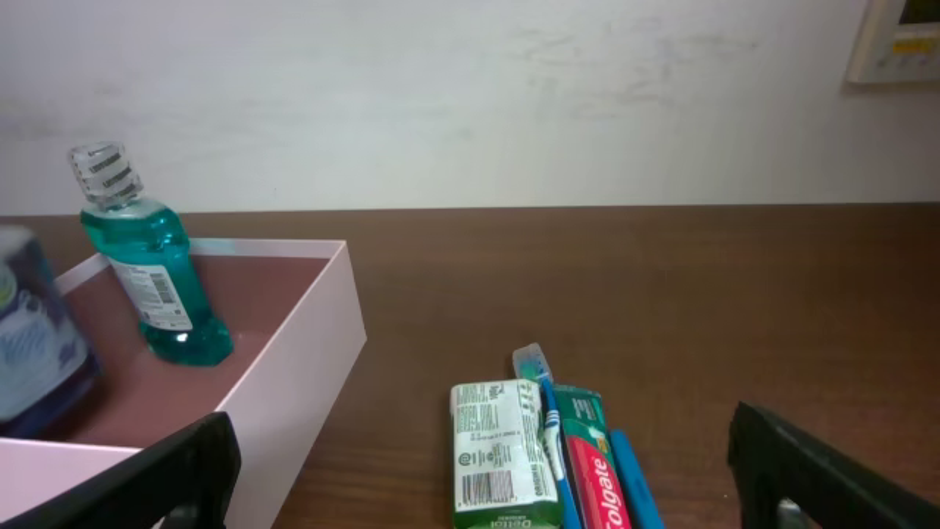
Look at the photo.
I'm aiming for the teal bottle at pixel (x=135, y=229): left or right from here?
left
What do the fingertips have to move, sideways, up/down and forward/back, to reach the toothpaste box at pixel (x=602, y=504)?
69 mm right / 141 mm down / 97 mm forward
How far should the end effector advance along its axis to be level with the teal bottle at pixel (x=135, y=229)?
220 mm
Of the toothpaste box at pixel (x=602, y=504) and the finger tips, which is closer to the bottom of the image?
the toothpaste box at pixel (x=602, y=504)
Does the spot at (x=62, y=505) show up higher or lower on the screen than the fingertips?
lower
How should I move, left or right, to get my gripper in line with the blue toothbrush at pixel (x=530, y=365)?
right
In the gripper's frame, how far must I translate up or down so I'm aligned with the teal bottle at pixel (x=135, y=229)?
39 mm down
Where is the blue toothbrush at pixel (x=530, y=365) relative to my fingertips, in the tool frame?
46 mm right / 139 mm down / 211 mm forward
